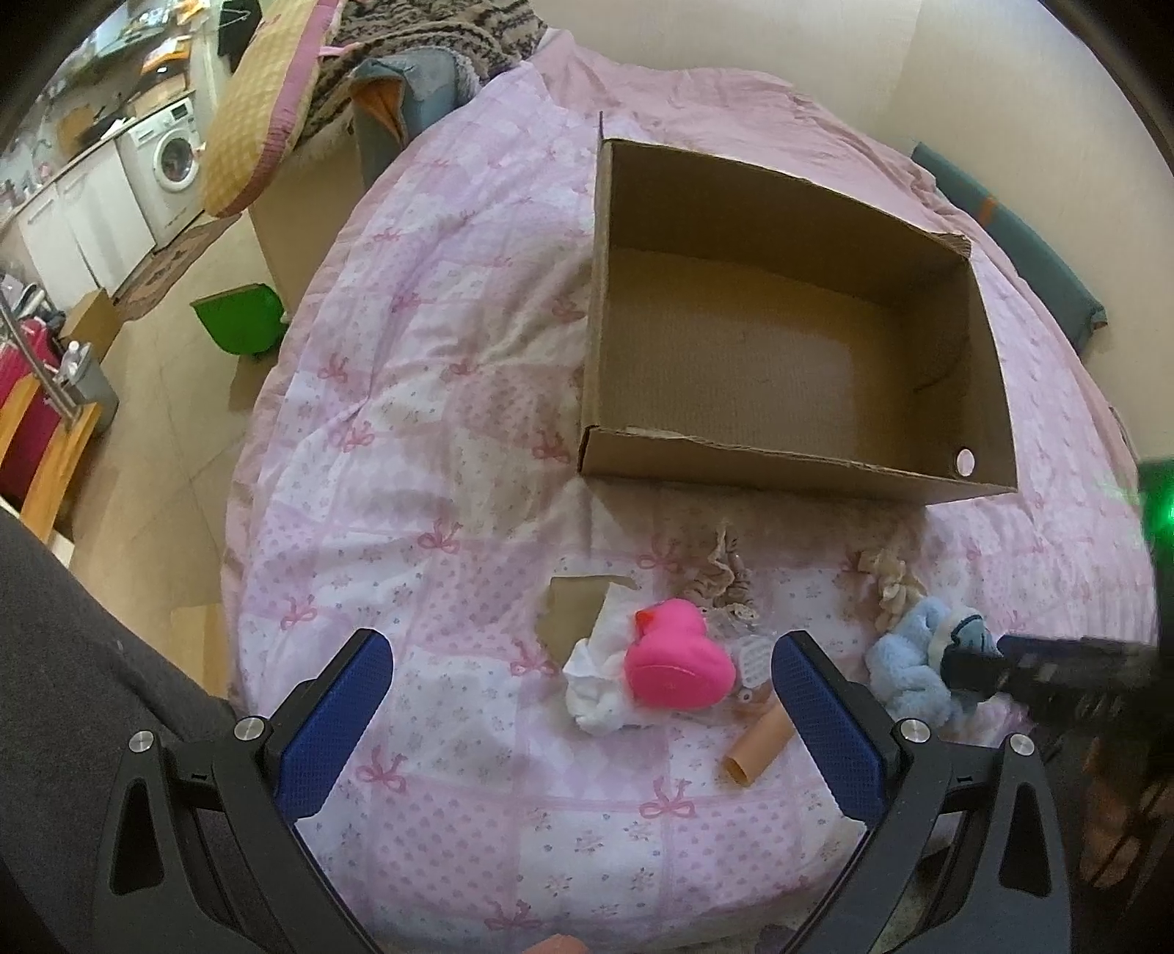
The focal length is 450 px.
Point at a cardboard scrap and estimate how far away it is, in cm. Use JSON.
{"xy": [573, 613], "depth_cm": 21.4}
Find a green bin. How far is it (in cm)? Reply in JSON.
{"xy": [235, 320], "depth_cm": 78.8}
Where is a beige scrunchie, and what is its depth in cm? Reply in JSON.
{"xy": [892, 580], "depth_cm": 21.5}
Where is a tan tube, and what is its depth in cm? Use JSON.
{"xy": [756, 749], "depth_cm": 17.8}
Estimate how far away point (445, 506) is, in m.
0.24
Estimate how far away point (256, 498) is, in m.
0.24
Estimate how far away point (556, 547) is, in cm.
23.8
